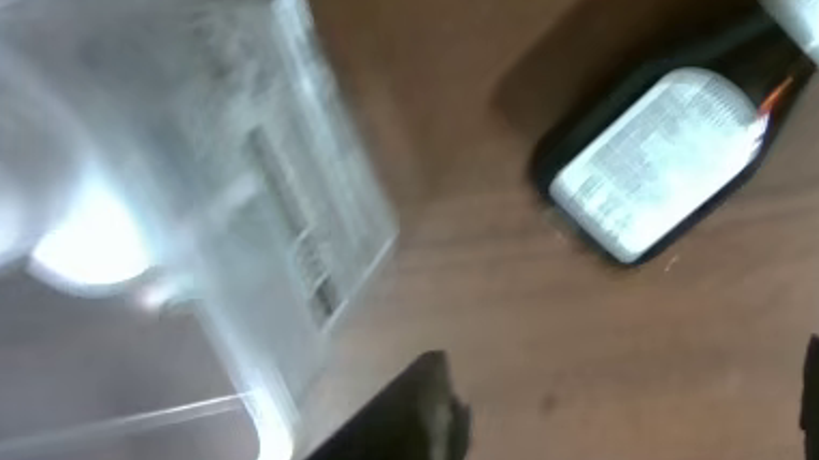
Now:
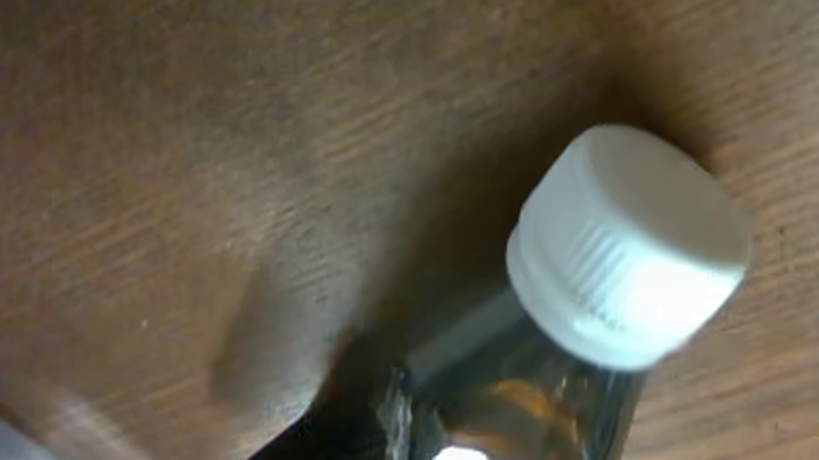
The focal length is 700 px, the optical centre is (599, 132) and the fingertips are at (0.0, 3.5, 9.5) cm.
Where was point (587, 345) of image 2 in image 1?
[803, 35]
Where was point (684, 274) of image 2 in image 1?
out of view
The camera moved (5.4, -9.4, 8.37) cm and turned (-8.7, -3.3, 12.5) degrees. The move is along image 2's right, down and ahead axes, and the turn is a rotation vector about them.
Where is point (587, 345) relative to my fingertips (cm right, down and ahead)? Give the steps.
In image 1: (803, 35)
Lens distortion: small
Without the rotation = (803, 35) rotated by (8.7, 3.3, -12.5) degrees = (817, -128)
Disparity in y = -128 - 345 = -473 px
Pixels from centre = -128 - 132 = -260 px
Depth = (focal length * move down - pixels from centre * move ahead) / disparity = (700 * (-9.4) - (-260) * 8.37) / (-473) = (-6580 - (-2176.2)) / (-473) = -4403.8 / (-473) = 9.3 cm
Right of the camera = (x - centre x) * depth / focal length = (587 - 599) * 9.3 / 700 = -0.2 cm
Down from the camera = (y - centre y) * depth / focal length = (345 - 132) * 9.3 / 700 = 2.8 cm
Offset = (right, down, depth) - fingertips = (-0.2, 2.8, 9.3) - (0.0, 3.5, 9.5) = (-0.2, -0.7, -0.2) cm
If I closed now, would that point be between the fingertips? yes
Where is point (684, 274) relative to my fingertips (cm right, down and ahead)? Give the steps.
In image 1: out of view, so can't triangulate
Depth: about 9.2 cm
Right of the camera = (x - centre x) * depth / focal length = (684 - 599) * 9.2 / 700 = 1.1 cm
Down from the camera = (y - centre y) * depth / focal length = (274 - 132) * 9.2 / 700 = 1.9 cm
Offset = (right, down, depth) - fingertips = (1.1, 1.9, 9.2) - (0.0, 3.5, 9.5) = (1.1, -1.6, -0.3) cm
If I closed now, would that point be between the fingertips? maybe
